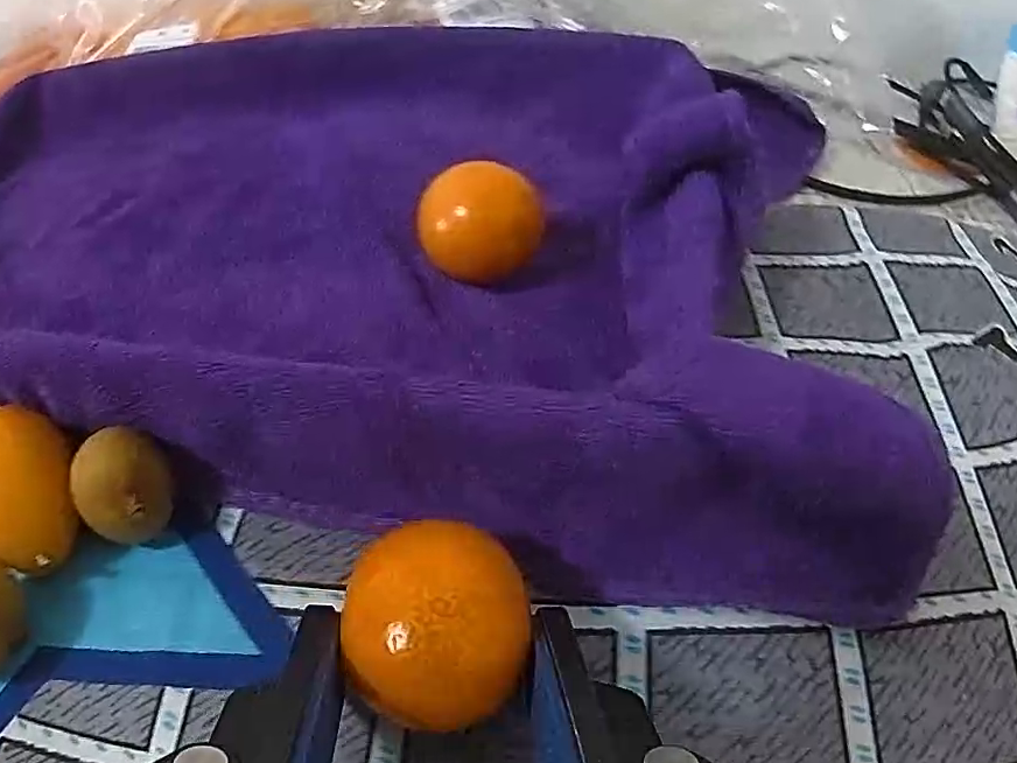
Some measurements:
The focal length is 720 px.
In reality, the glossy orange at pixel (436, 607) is 3 cm wide.
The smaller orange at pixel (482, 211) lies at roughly 18 cm from the camera.
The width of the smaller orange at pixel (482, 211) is 3 cm.
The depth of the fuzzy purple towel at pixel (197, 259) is 22 cm.
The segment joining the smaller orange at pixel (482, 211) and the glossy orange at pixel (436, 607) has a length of 11 cm.
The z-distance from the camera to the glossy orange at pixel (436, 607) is 10 cm.
